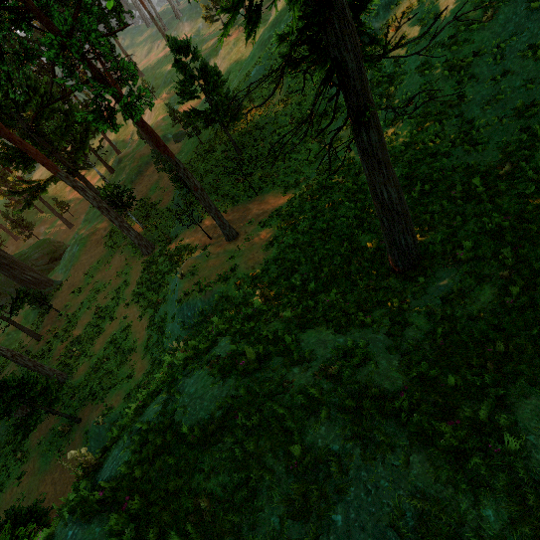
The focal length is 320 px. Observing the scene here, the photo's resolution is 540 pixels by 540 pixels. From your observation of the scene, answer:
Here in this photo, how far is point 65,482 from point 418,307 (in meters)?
20.2

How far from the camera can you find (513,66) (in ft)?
36.1

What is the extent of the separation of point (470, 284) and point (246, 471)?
7.04 m

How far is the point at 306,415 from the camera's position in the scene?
5647mm

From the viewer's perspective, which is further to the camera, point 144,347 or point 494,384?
point 144,347

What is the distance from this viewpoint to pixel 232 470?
5.29m

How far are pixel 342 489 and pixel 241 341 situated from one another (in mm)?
5156

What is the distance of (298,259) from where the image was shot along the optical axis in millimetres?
14512

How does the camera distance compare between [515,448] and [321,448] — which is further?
[321,448]

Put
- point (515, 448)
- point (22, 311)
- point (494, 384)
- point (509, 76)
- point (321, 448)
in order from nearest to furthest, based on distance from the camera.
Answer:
1. point (515, 448)
2. point (321, 448)
3. point (494, 384)
4. point (509, 76)
5. point (22, 311)

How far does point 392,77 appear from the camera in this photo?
16310mm

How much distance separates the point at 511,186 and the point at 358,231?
17.5ft

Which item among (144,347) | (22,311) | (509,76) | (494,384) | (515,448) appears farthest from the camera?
(22,311)

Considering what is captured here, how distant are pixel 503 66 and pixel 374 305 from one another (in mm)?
10494

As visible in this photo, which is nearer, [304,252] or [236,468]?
[236,468]

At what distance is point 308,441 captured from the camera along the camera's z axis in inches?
204

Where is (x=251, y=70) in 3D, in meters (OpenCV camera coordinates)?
(-1.81, -20.04, 32.64)

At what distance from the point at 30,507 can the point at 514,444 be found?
753 inches

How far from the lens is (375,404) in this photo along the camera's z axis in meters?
5.31

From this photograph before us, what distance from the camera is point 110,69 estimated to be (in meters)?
13.6

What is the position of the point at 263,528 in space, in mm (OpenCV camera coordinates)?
(-92, 3700, 4468)

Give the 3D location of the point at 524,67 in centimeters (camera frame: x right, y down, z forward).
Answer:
(872, -692, 1060)

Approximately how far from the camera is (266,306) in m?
11.6
